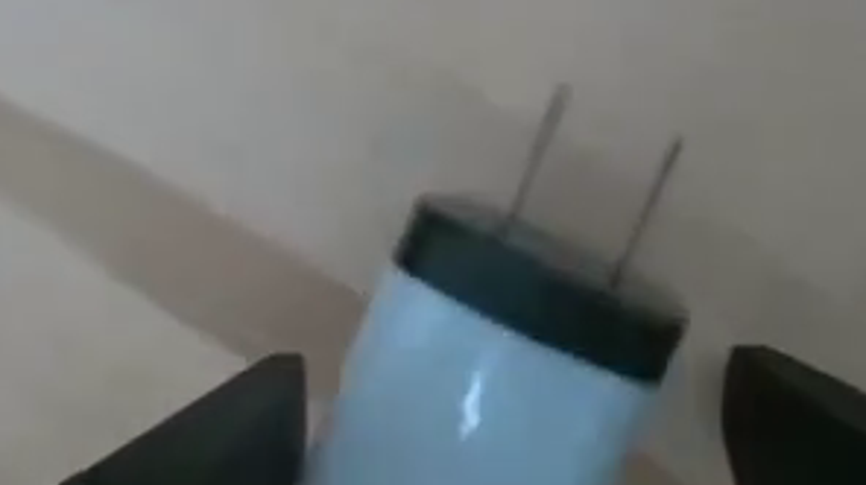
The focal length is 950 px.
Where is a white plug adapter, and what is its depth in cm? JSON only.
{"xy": [498, 433], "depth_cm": 9.1}
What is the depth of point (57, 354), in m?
0.132
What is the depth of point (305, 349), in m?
0.125
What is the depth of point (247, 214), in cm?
12.6
